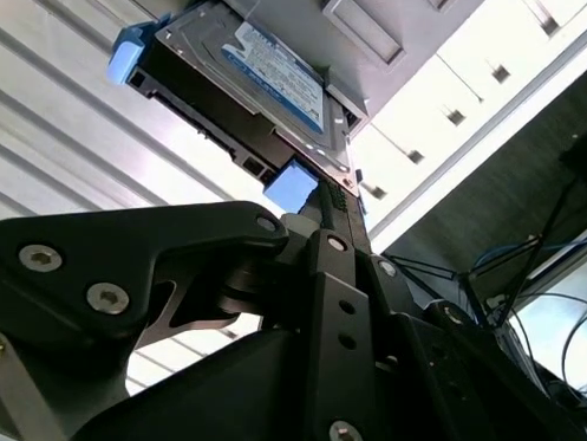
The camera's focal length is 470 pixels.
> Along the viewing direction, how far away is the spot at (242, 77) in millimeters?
Roughly 198 mm
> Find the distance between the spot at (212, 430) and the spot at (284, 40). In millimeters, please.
Roughly 280 mm
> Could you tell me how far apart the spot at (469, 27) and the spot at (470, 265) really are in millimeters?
Roughly 1212 mm
